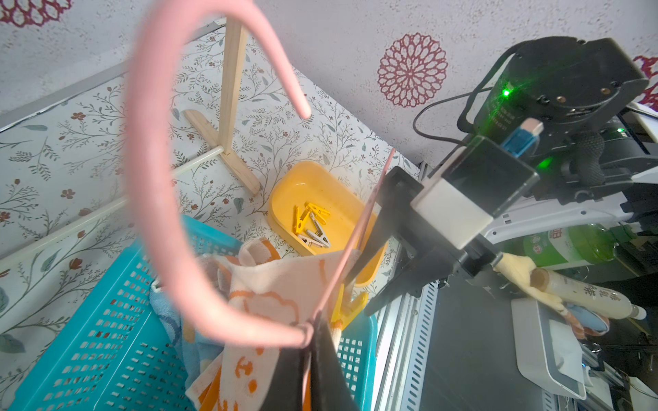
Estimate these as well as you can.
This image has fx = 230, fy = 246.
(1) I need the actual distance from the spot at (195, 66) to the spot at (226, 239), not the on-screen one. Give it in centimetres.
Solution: Roughly 45.1 cm.
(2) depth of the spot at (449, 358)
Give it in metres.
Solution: Roughly 0.483 m.
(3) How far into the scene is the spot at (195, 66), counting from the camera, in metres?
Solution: Roughly 0.546 m.
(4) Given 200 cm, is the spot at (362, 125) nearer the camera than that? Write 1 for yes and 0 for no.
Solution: 1
